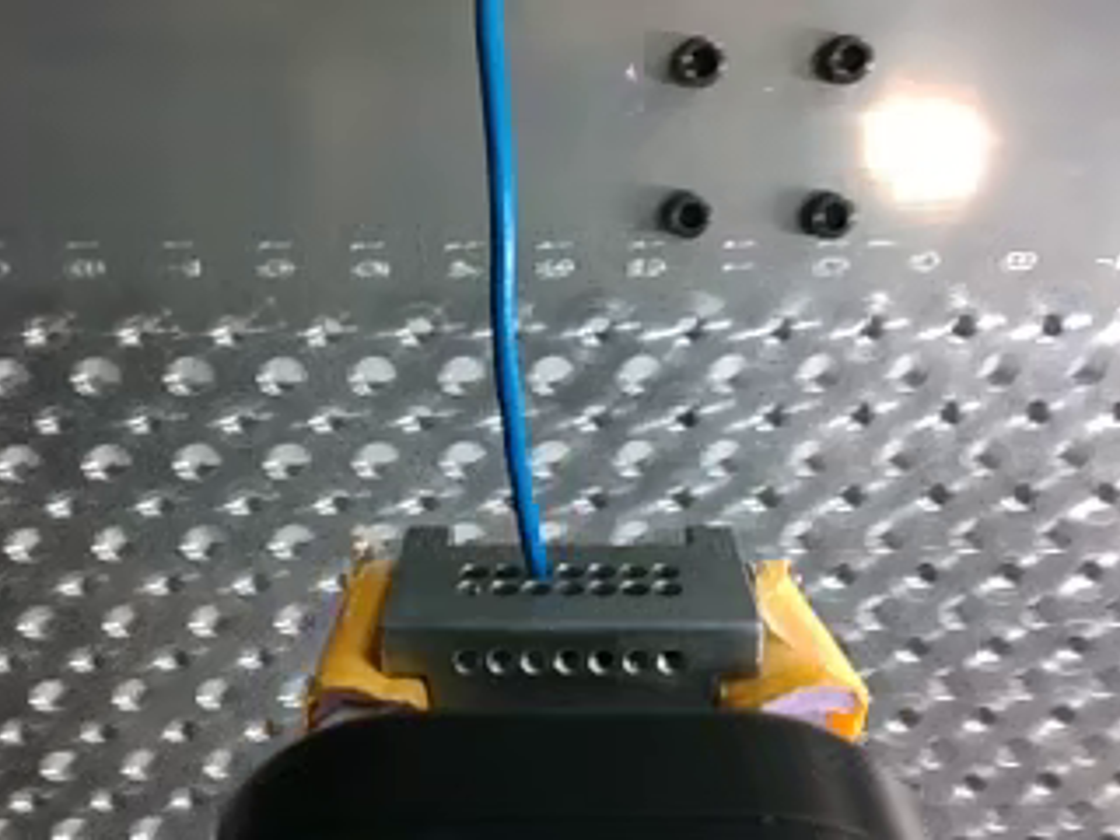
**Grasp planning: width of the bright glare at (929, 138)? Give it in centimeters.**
2.6 centimeters

